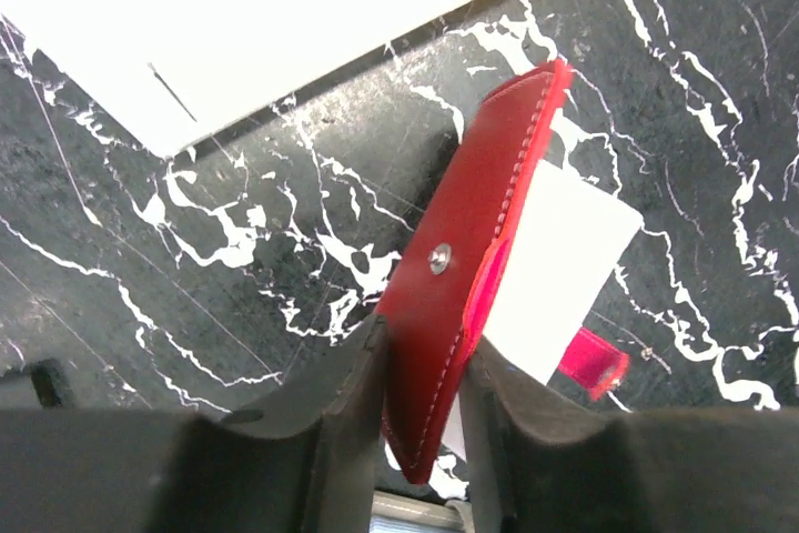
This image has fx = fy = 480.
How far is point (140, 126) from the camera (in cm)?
12.6
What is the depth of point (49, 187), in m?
0.157
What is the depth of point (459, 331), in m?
0.109
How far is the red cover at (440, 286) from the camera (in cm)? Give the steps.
True span: about 10.7 cm
Endpoints: (386, 436), (519, 75)
Apparent span = sqrt((519 - 386)^2 + (436 - 75)^2) = 385 px
Distance from the camera = focal length * true span / apparent span = 480 * 10.7 / 385 = 13.3 cm
